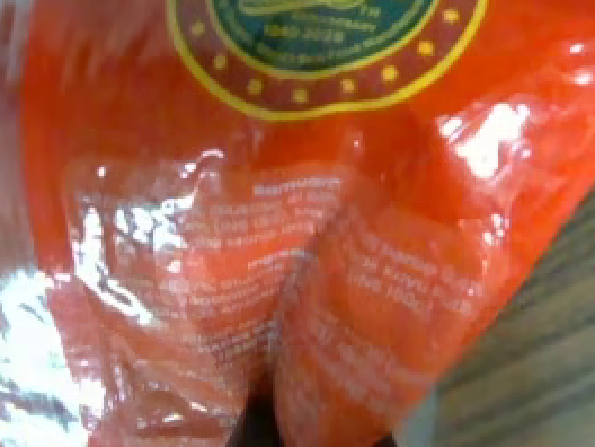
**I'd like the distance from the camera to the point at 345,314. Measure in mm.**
The depth is 87 millimeters.

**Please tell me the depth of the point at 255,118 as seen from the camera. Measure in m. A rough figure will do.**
Around 0.09 meters.

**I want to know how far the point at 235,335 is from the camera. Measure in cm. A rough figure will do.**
About 9 centimeters.

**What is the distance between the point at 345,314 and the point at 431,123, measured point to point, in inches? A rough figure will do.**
The distance is about 1 inch.

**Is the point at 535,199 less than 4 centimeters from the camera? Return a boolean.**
false

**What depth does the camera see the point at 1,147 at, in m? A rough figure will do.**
That's 0.09 meters.

